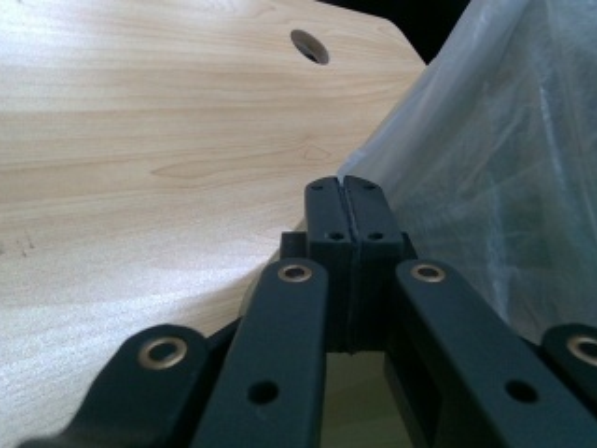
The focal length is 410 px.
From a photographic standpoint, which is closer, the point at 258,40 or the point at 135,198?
the point at 135,198

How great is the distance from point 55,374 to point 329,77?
349mm

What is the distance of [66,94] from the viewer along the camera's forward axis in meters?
0.234

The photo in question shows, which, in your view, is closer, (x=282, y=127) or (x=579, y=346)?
(x=579, y=346)

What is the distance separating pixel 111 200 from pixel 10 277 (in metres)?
0.059

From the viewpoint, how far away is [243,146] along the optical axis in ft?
0.954

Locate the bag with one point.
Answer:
(515, 196)

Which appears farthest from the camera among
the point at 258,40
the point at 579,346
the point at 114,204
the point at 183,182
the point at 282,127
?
the point at 258,40

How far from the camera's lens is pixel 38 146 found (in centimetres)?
21.0

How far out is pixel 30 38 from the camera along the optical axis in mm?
241

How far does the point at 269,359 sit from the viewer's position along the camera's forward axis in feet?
0.188

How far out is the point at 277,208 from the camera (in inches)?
10.94

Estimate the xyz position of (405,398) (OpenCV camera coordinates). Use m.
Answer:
(0.020, 0.032, 0.073)

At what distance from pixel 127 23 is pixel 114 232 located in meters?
0.172

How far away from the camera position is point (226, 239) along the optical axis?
0.793 feet

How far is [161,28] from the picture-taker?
30.9cm

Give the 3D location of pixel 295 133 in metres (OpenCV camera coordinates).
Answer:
(-0.002, -0.074, 0.333)

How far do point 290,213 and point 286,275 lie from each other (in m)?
0.203
